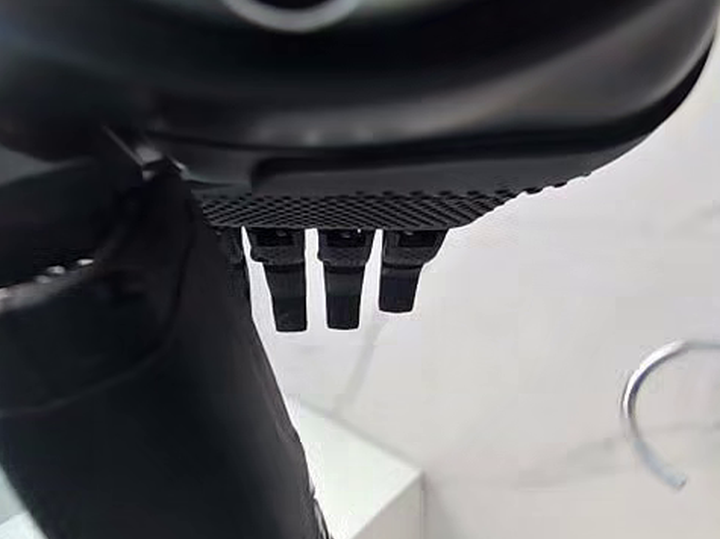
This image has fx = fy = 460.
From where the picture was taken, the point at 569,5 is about 0.05 meters away.
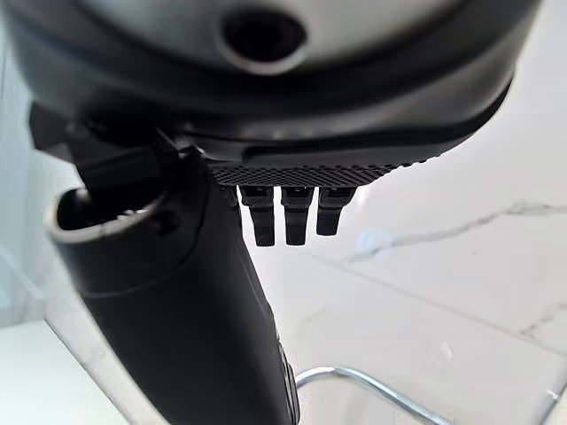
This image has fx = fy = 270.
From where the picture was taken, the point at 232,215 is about 0.06 meters away.
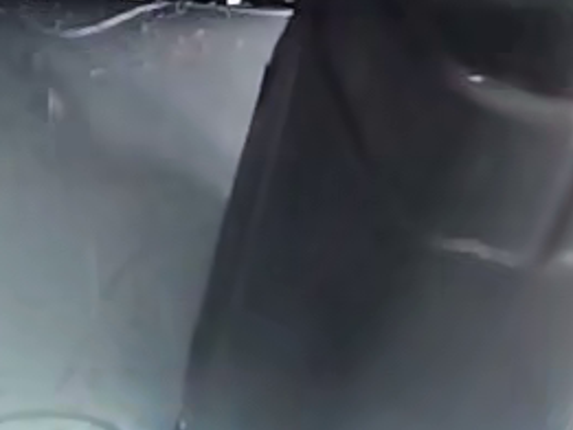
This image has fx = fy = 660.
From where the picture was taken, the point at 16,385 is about 0.08 meters away.
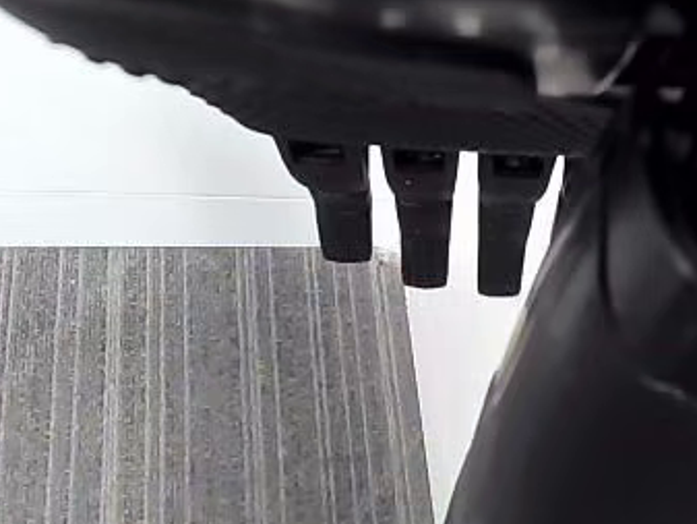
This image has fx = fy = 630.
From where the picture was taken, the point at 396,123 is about 0.08 meters away.
